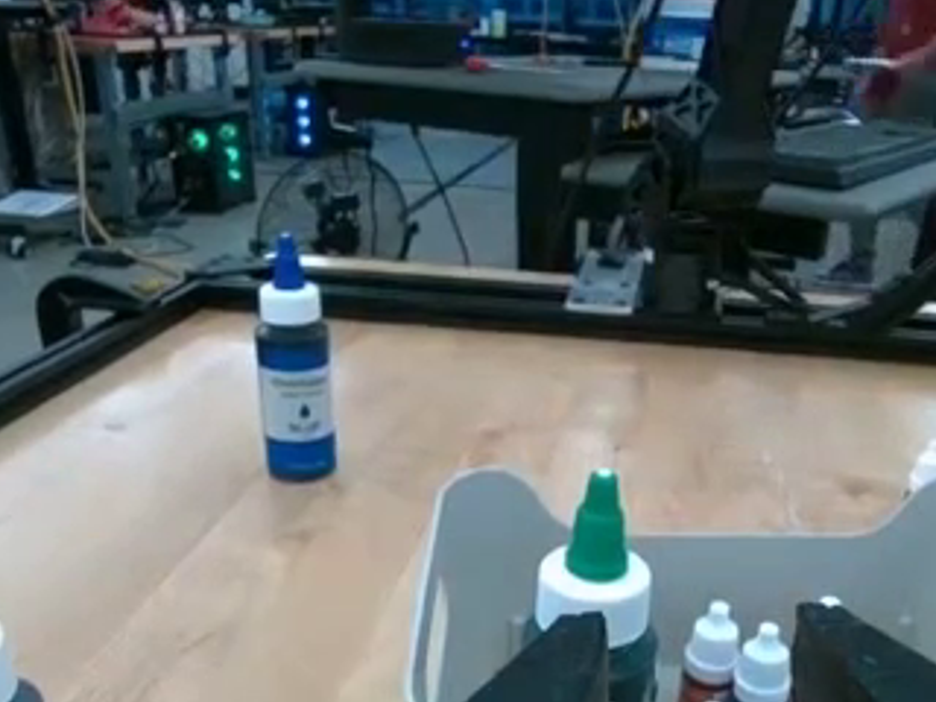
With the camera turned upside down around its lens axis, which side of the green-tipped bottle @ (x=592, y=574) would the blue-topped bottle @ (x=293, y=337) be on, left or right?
right

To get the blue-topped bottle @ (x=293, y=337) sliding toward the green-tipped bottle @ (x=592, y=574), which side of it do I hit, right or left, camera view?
left

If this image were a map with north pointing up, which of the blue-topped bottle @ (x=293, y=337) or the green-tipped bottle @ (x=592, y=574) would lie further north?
the blue-topped bottle

